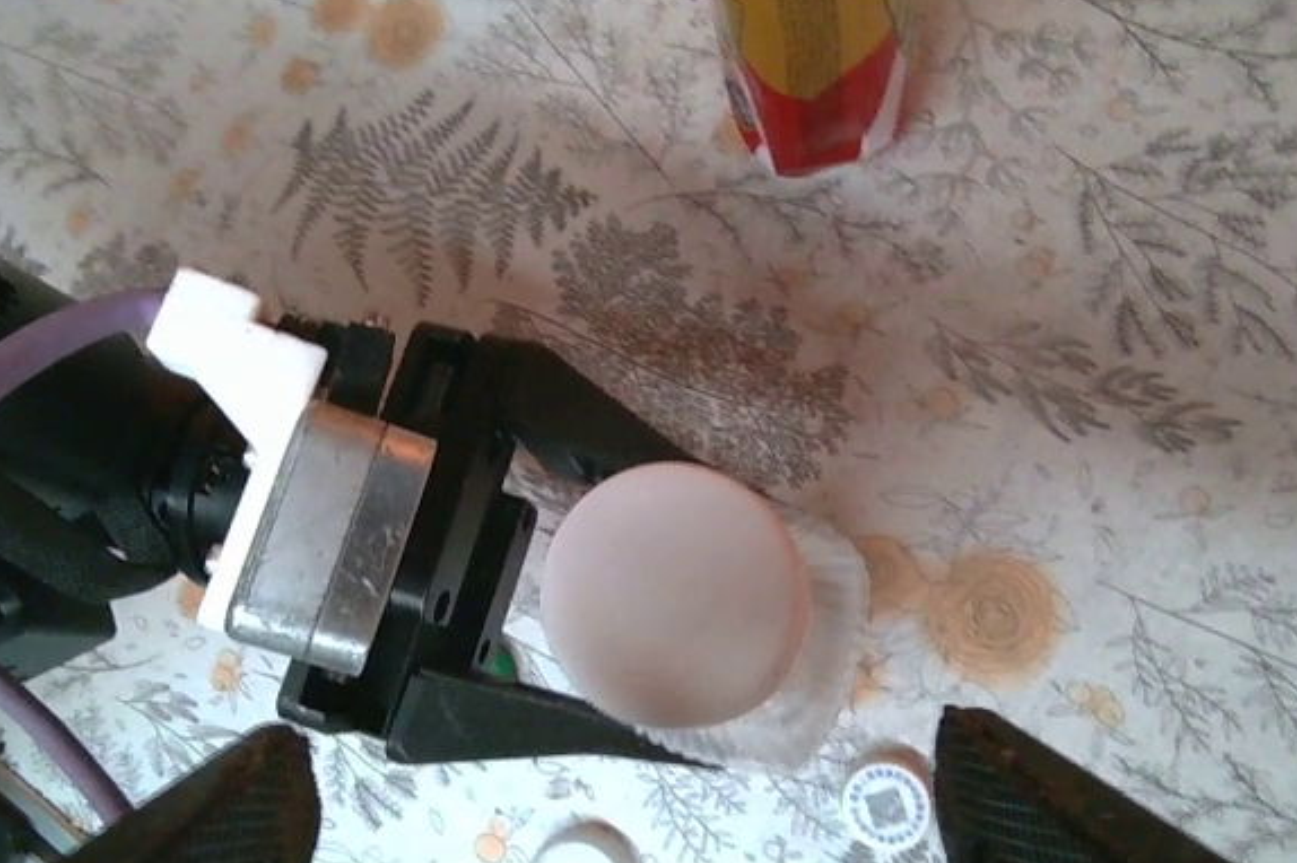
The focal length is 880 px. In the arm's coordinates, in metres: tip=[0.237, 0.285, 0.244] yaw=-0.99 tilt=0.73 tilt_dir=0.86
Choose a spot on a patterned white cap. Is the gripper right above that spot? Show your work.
Patterned white cap: pixel (891, 807)
Going straight down, the gripper lands at: (686, 733)
Error right in the image ~ 0.027 m
Error up in the image ~ -0.005 m
Image right, in the arm's axes = (cos(yaw), sin(yaw)) = (cos(-0.99), sin(-0.99)) = (0.549, -0.836)
Image up, in the arm's axes = (-sin(yaw), cos(yaw)) = (0.836, 0.549)
Move = error right * image right + error up * image up = 0.027 * (0.549, -0.836) + (-0.005) * (0.836, 0.549) = (0.011, -0.025) m
New position = tip + move = (0.237, 0.285) + (0.011, -0.025) = (0.248, 0.260) m
Length of the move = sqrt(0.011**2 + (-0.025)**2) = 0.027 m
Lined up (within 0.02 m)? 0.027 >= 0.02, so no
